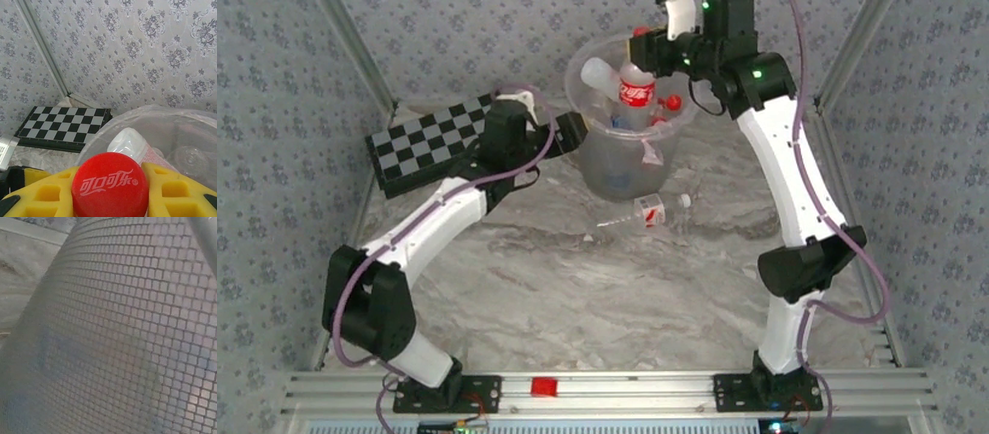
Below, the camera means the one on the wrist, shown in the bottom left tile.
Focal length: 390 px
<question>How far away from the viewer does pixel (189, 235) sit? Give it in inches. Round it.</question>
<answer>4</answer>
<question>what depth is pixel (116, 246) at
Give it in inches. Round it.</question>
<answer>5</answer>
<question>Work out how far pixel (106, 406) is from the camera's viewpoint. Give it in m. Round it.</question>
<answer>0.15</answer>
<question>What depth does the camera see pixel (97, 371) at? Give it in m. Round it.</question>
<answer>0.15</answer>
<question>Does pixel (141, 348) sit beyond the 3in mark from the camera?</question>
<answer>yes</answer>
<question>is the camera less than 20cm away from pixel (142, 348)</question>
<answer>yes</answer>
